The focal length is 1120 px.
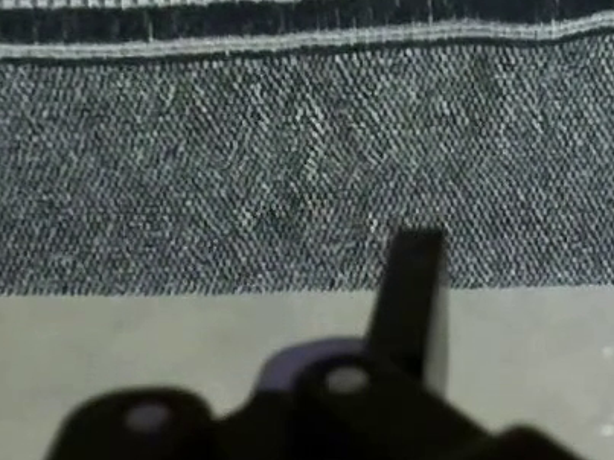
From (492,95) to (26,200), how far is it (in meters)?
0.200

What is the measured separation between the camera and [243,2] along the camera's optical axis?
0.428 meters

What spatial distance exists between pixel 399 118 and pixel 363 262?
0.077 m

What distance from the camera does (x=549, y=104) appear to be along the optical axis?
1.443 feet

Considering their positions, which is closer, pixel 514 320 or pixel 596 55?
pixel 596 55

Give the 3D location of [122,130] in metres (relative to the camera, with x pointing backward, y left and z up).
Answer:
(-0.472, 0.071, 0.041)

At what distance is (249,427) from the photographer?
12.1 centimetres

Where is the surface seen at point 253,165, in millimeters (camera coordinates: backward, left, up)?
(-475, 21, 27)

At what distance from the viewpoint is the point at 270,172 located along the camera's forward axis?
1.563ft

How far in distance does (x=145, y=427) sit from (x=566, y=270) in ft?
1.311

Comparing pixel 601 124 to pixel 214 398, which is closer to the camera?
pixel 601 124

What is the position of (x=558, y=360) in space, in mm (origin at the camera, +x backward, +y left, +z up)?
(-536, -121, -64)

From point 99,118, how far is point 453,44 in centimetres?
14.4

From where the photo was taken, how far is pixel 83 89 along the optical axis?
0.462m

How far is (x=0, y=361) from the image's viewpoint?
0.563 m

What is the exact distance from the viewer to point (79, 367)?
56.3 centimetres

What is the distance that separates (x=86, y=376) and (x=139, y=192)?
118mm

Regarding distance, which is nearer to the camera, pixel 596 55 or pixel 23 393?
pixel 596 55

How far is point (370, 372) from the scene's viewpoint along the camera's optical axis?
12.0 cm

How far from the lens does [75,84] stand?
1.513 ft
